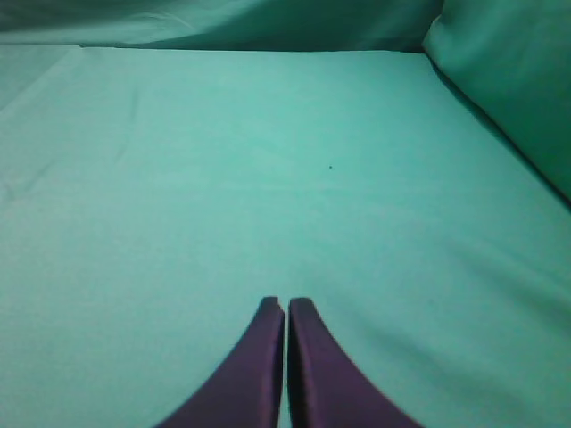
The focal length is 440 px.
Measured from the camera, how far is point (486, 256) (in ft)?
1.064

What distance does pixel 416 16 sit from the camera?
66.5 cm

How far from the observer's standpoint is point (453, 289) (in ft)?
0.986

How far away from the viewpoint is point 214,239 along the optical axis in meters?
0.339

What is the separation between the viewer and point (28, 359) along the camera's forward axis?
258 mm

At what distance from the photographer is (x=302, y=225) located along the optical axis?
35.2cm

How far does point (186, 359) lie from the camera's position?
25.9 cm

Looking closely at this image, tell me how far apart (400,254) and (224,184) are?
166 millimetres

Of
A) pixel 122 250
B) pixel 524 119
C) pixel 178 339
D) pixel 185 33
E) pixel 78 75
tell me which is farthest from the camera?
pixel 185 33

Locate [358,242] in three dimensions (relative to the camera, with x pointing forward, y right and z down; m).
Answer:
(0.336, 0.054, 0.035)

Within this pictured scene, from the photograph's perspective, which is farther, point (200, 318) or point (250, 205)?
point (250, 205)

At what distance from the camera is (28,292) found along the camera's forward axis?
0.296 m

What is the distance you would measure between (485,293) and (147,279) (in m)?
0.231

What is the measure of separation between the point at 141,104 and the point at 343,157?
0.837ft

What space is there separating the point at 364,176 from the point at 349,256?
0.345ft

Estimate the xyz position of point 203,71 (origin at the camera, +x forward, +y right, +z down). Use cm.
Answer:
(59.7, -11.4, -17.2)

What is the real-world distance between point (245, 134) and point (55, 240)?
0.211m

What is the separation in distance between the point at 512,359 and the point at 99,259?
0.280m

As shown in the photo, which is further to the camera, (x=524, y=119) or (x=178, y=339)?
(x=524, y=119)

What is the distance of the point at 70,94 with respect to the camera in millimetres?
541

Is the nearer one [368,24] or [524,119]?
[524,119]

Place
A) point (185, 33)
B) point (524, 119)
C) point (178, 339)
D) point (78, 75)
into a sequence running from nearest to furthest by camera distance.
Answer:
point (178, 339), point (524, 119), point (78, 75), point (185, 33)

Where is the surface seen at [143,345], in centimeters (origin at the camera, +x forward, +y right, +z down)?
(26.6, -8.7, 8.9)
